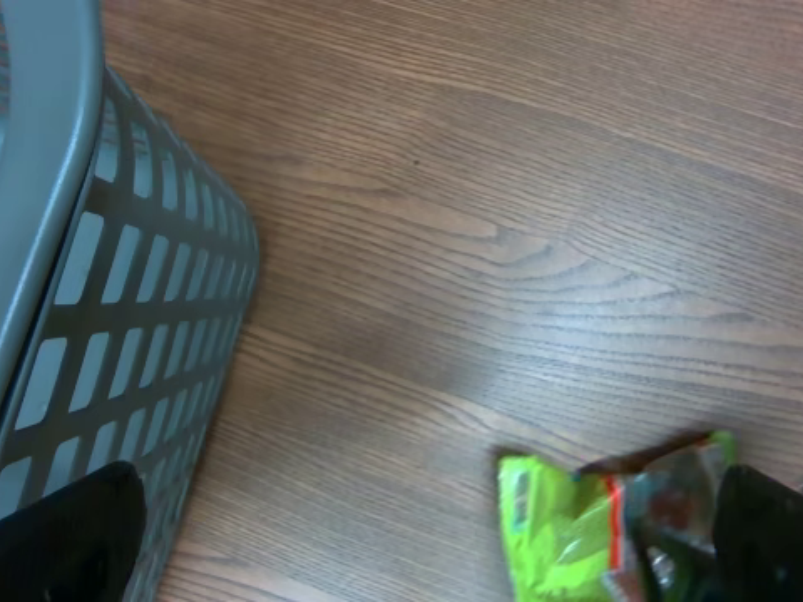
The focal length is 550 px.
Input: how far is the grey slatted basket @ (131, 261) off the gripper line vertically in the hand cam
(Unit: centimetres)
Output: up by 0.6 centimetres
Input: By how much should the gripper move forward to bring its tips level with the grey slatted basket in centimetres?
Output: 9.5 centimetres
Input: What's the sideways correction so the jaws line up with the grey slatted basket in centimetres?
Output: left by 9.6 centimetres
